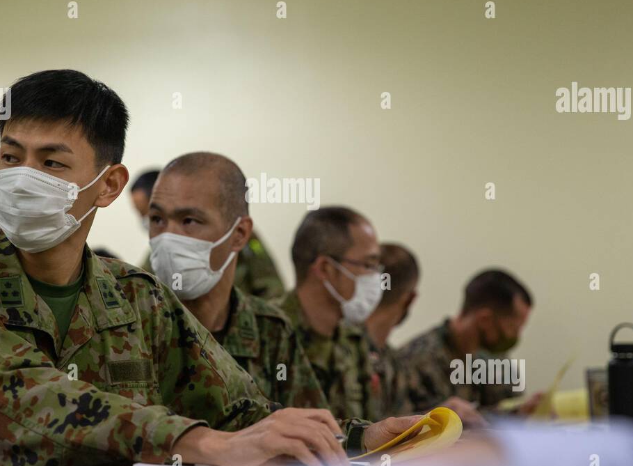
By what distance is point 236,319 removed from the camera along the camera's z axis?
174cm

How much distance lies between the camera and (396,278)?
127 inches

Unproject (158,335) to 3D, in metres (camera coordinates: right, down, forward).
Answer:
(-0.20, 0.13, 1.22)

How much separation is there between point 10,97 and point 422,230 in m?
3.12

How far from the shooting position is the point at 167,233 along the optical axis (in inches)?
63.5

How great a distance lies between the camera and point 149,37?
3.71 metres

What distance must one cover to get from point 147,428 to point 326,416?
0.17 metres

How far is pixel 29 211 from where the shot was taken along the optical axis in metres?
1.07

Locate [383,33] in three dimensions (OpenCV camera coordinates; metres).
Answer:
(0.29, -0.85, 4.06)

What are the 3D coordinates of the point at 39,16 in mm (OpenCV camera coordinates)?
(-729, -569, 2476)

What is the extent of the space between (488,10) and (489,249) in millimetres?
991

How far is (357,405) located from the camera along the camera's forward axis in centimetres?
245

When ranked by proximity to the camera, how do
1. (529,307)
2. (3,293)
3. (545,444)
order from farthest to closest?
1. (529,307)
2. (3,293)
3. (545,444)

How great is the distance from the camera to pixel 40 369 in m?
0.95

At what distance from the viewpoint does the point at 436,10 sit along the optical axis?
397 cm

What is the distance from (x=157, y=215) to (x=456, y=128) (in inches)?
103

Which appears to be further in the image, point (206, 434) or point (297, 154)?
point (297, 154)

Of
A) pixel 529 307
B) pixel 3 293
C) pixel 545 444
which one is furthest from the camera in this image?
pixel 529 307

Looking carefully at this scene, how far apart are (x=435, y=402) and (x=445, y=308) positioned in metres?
0.90

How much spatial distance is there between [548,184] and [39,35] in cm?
241

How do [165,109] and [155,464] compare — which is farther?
[165,109]

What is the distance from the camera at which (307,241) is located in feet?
8.09

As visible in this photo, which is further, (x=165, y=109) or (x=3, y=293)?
(x=165, y=109)
